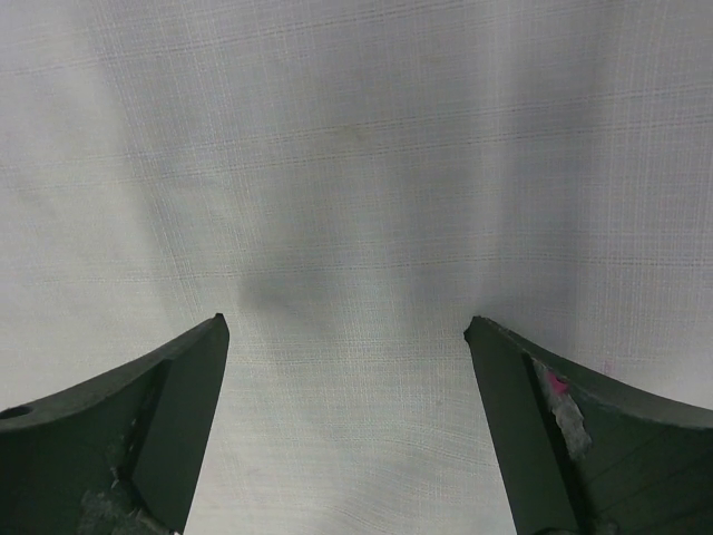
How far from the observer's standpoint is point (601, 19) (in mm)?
114

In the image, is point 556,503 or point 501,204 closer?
point 556,503

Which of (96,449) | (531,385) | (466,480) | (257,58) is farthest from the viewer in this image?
(466,480)

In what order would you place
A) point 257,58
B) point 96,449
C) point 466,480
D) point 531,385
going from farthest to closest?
point 466,480 > point 257,58 > point 531,385 > point 96,449

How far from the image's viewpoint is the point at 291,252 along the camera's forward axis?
0.497ft

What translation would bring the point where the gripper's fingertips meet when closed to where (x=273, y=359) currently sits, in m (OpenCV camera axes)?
(-0.029, 0.014, 0.020)

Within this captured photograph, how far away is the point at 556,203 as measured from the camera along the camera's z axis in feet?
0.435

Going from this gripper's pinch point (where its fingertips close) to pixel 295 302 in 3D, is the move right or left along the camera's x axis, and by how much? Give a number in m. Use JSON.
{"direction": "left", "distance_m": 0.019}

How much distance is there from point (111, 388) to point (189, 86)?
0.096 metres

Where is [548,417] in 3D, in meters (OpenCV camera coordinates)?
(0.041, 0.032, 0.092)

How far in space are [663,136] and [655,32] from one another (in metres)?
0.027

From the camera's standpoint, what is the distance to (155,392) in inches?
3.77

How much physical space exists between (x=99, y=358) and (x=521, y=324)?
169mm

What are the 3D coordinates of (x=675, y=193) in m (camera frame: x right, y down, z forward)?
(0.094, -0.022, 0.127)

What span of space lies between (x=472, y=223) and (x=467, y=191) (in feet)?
0.035

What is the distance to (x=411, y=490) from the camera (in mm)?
182

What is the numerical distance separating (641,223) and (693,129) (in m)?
0.028

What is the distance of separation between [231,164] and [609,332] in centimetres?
13.8

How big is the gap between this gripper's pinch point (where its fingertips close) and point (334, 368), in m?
0.025

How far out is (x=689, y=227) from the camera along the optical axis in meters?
0.129

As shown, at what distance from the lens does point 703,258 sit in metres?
0.132

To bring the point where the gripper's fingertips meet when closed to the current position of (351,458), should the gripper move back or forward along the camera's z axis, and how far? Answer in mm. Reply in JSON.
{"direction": "forward", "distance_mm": 32}

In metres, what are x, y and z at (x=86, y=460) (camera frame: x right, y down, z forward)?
(-0.044, 0.032, 0.071)

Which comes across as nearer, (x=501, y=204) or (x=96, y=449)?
(x=96, y=449)

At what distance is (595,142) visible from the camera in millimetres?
125

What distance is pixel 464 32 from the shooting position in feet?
0.394
